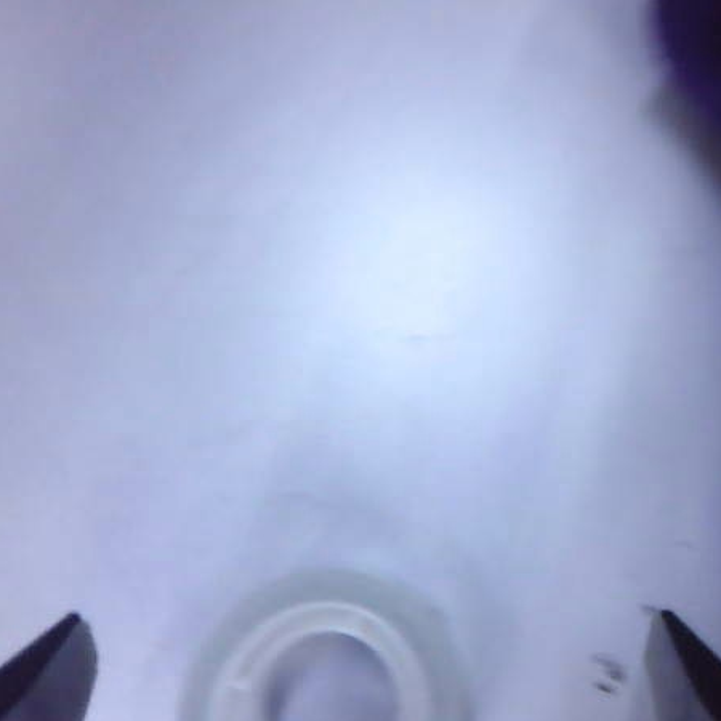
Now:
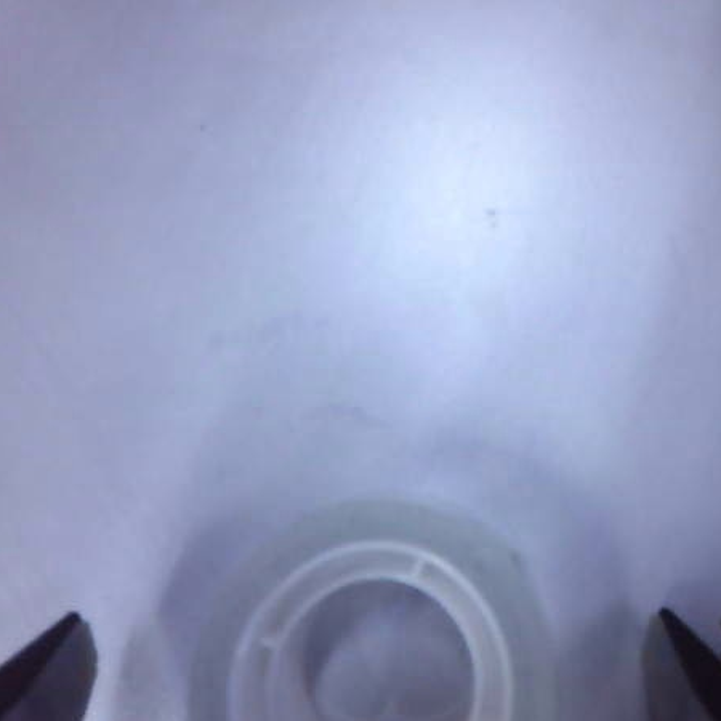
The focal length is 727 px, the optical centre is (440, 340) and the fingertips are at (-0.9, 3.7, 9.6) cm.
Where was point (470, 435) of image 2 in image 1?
[401, 518]
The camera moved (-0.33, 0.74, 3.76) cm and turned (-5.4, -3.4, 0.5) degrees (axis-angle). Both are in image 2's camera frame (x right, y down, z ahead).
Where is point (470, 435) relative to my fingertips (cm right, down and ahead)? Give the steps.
In image 1: (401, 518)
Lens distortion: small
Without the rotation = (401, 518) rotated by (5.4, 3.4, -0.5) degrees = (446, 447)
Shift in x = 446 - 470 = -24 px
Pixels from centre = 446 - 440 = 6 px
Depth = (focal length × move right - pixels from centre × move ahead) / shift = (727 × (-0.33) - 6 × 3.76) / (-24) = (-239.91 - 22.56) / (-24) = -262.47 / (-24) = 10.9 cm
Right of the camera = (x - centre x) × depth / focal length = (470 - 440) × 10.9 / 727 = 0.4 cm
Down from the camera = (y - centre y) × depth / focal length = (435 - 340) × 10.9 / 727 = 1.4 cm
From the fingertips = (right, down, depth) - fingertips = (0.4, 1.4, 10.9) - (-0.9, 3.7, 9.6) = (1.3, -2.3, 1.3) cm
Between the fingers? no
